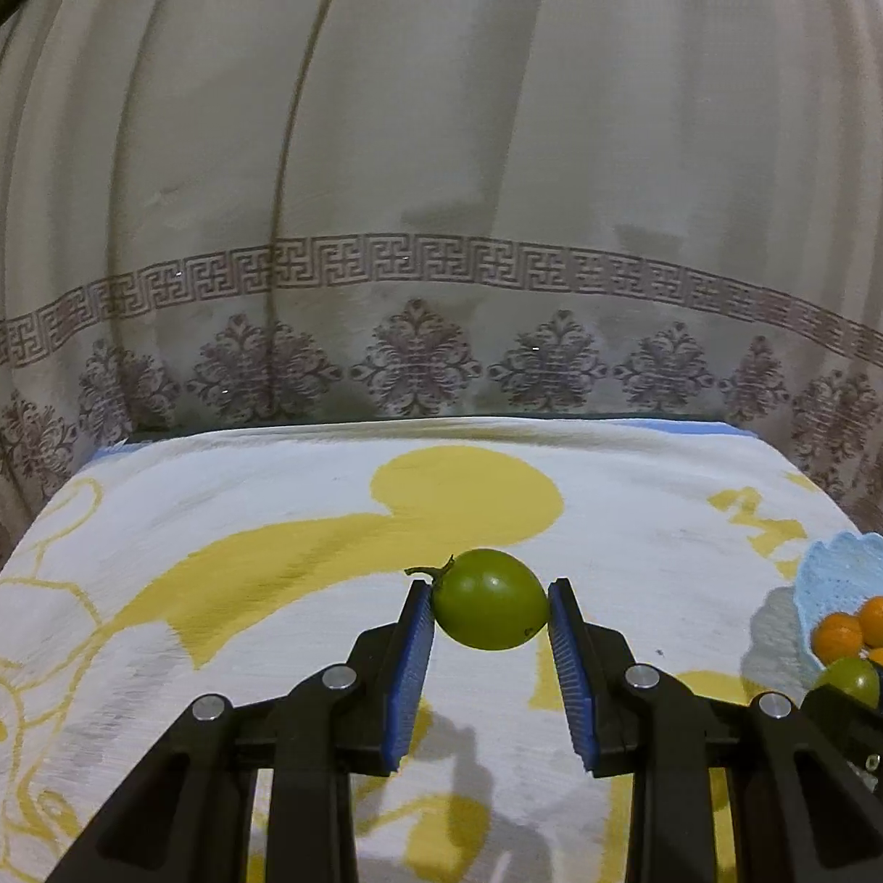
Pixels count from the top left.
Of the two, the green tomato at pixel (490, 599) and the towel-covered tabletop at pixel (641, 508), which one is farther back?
The towel-covered tabletop.

